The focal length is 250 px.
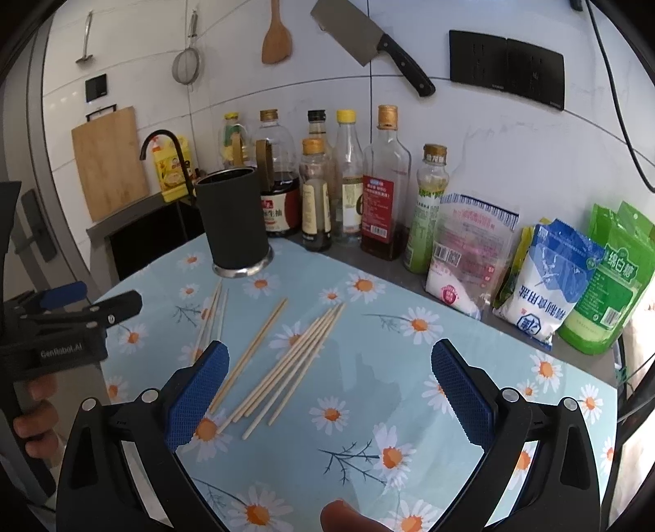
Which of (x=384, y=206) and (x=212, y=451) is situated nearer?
(x=212, y=451)

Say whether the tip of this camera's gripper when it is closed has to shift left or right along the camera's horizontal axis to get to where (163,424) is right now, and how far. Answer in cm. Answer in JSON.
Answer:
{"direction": "left", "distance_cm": 5.1}

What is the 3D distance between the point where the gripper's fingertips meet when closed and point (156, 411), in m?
0.09

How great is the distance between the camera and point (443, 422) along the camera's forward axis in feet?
0.66

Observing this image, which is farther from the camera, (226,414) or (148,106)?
(148,106)

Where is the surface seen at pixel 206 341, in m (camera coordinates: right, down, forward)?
(-0.159, 0.091, 0.298)

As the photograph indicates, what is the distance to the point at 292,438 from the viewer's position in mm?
202

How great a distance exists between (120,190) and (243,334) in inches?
31.39

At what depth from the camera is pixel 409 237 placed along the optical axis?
381 millimetres

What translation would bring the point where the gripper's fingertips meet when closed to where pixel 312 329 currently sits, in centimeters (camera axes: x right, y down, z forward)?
(-1.9, 3.6, 18.5)

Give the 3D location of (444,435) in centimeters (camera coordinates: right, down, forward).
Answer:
(11.6, 16.1, 19.1)

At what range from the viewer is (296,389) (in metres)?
0.25

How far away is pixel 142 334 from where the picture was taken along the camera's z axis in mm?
298

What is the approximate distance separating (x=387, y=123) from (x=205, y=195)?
0.29m

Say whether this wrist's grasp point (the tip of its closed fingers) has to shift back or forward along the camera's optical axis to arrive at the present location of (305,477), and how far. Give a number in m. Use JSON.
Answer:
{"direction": "forward", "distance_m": 0.040}

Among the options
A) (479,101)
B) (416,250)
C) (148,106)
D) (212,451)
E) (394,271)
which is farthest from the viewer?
(148,106)

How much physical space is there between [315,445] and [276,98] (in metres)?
0.63

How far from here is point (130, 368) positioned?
0.25m

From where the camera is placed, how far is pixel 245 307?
0.35m

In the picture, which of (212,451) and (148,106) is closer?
(212,451)

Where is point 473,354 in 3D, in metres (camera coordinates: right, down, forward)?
(0.182, 0.102, 0.265)

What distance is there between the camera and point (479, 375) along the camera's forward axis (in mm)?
75

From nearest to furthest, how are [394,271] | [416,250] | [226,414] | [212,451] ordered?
[212,451] < [226,414] < [416,250] < [394,271]

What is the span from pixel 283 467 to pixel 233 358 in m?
0.14

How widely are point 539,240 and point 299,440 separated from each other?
0.36 metres

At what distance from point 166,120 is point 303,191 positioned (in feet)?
2.52

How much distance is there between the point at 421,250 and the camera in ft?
1.22
